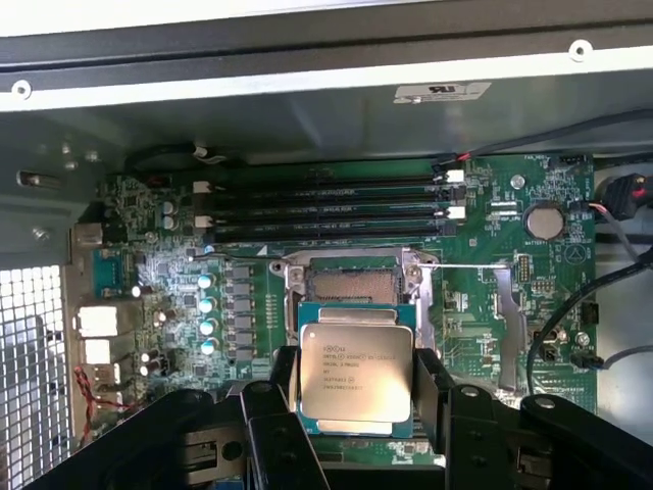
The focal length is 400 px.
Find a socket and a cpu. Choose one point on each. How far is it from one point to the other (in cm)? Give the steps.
Socket: at (347, 281), depth ≈ 24.6 cm
Cpu: at (355, 369), depth ≈ 14.1 cm
Offset in the image plane ≈ 2.3 cm
Depth offset = 24.6 - 14.1 = 10.5 cm
Distance = sqrt(offset in the image plane^2 + depth offset^2) = sqrt(2.3^2 + 10.5^2) = 10.7 cm
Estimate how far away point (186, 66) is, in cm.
9.9
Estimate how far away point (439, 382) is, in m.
0.118
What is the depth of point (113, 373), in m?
0.252
